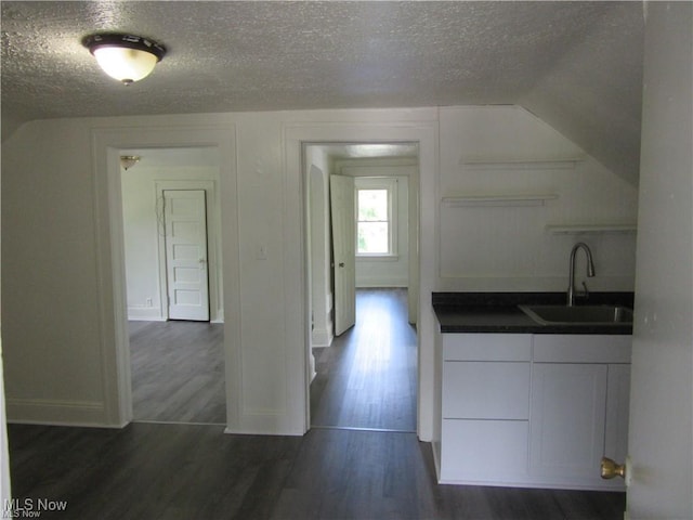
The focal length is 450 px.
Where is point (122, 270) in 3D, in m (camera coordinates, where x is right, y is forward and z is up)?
(-1.61, 3.20, -0.07)

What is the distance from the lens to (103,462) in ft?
8.92

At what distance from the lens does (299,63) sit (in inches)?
77.9

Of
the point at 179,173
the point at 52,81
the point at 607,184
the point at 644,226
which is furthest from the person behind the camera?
the point at 179,173

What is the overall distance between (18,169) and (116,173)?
64 cm

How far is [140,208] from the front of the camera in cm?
648

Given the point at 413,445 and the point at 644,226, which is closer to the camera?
the point at 644,226

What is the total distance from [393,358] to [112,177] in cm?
310

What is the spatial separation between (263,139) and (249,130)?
0.11 metres

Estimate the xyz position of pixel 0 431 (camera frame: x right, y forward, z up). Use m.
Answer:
(-0.54, 0.69, -0.27)

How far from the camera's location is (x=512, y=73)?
2.14 meters

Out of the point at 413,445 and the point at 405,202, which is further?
the point at 405,202

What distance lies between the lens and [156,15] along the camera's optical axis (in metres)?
1.51

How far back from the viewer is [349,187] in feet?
19.4

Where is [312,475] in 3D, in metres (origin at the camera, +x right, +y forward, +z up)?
(-0.20, 2.56, -1.24)

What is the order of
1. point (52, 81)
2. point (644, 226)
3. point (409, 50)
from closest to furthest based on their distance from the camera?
1. point (644, 226)
2. point (409, 50)
3. point (52, 81)

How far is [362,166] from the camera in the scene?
22.0 ft

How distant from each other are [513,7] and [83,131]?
9.09 ft

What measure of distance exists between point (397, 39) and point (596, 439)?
2.17m

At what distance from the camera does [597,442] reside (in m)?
2.31

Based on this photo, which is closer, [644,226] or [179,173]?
[644,226]

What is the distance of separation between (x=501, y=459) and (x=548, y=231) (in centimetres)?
138

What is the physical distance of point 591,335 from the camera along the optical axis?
2.28 meters
